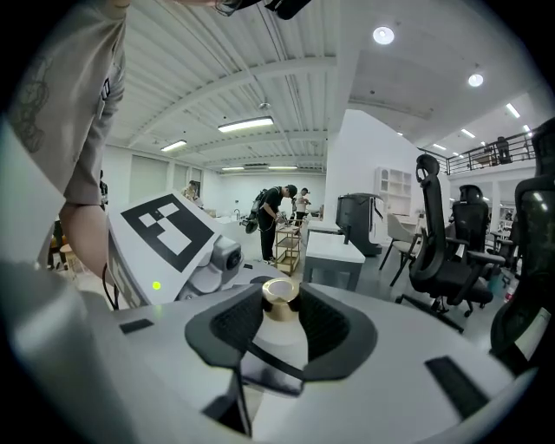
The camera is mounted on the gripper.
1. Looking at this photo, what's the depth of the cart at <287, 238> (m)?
2.37
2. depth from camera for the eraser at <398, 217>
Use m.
Not in frame
